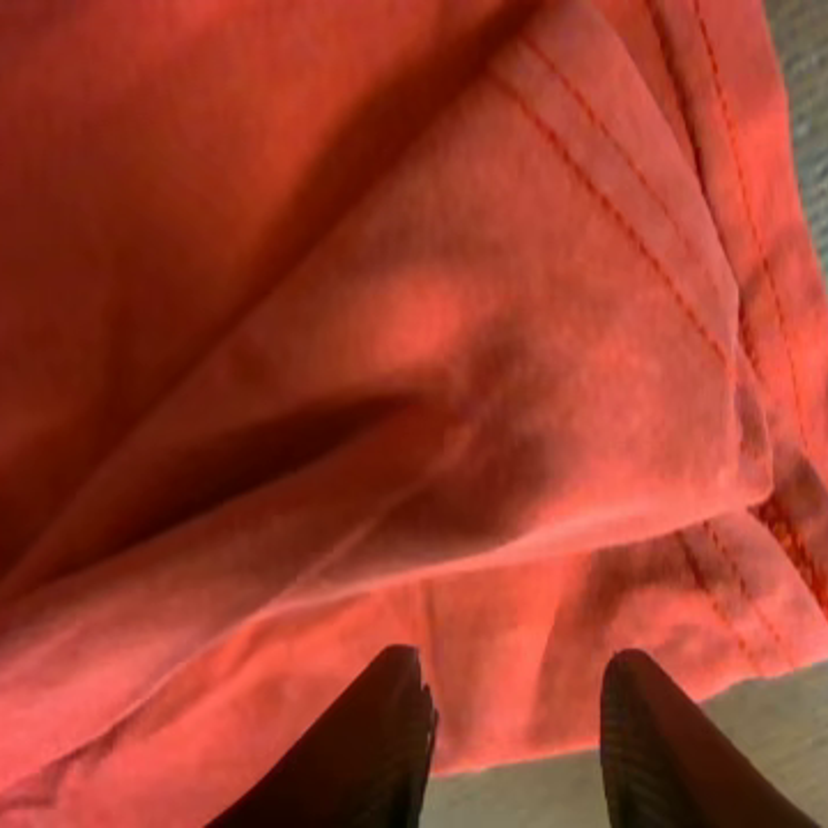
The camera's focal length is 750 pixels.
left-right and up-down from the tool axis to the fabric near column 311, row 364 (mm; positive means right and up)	-33, 27
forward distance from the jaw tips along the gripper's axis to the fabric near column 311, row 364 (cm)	4
